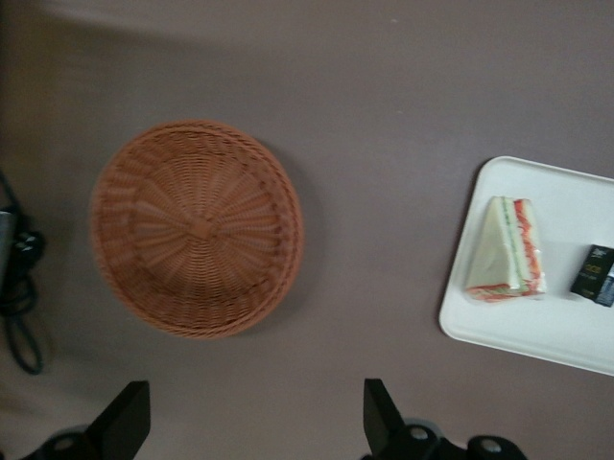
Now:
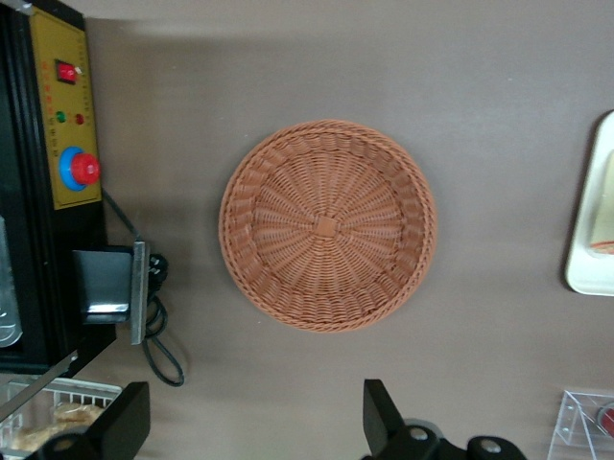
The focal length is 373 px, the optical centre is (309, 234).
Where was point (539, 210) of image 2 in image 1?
[419, 246]
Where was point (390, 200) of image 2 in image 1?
[269, 212]
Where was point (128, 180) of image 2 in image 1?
[19, 153]
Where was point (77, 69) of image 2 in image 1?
out of view
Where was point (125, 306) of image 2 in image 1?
out of view
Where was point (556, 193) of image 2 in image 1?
[437, 231]
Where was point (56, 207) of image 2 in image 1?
out of view
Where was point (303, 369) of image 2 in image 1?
[167, 375]
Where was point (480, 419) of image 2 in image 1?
[342, 459]
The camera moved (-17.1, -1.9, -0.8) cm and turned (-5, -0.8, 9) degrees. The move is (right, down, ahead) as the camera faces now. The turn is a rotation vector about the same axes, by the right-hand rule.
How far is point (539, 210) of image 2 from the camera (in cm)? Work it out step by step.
Match in image 1: (419, 246)
Lens distortion: small
Corrected for the turn = (419, 246) rotated by (5, 0.8, -9) degrees = (423, 196)
Shift in x = 423 − 539 = -116 px
Pixels from centre = 423 − 309 = 114 px
Depth = (focal length × move right − pixels from centre × move ahead) / shift = (373 × (-17.1) − 114 × (-0.8)) / (-116) = (-6378.3 − (-91.2)) / (-116) = -6287.1 / (-116) = 54.2 cm
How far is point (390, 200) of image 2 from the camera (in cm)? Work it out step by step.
Match in image 1: (269, 212)
Lens distortion: small
Corrected for the turn = (269, 212) rotated by (5, 0.8, -9) degrees = (268, 185)
Shift in x = 268 − 390 = -122 px
Pixels from centre = 268 − 309 = -41 px
Depth = (focal length × move right − pixels from centre × move ahead) / shift = (373 × (-17.1) − (-41) × (-0.8)) / (-122) = (-6378.3 − 32.8) / (-122) = -6411.1 / (-122) = 52.6 cm
